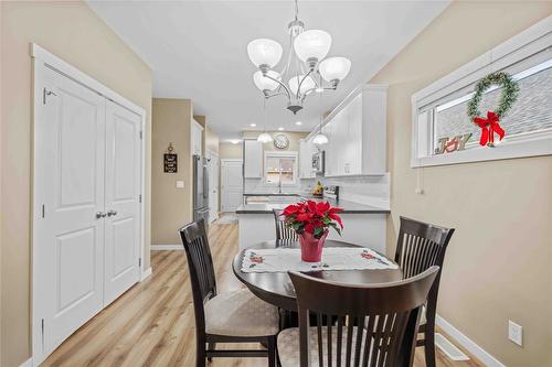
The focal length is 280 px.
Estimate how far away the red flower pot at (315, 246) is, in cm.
164.6
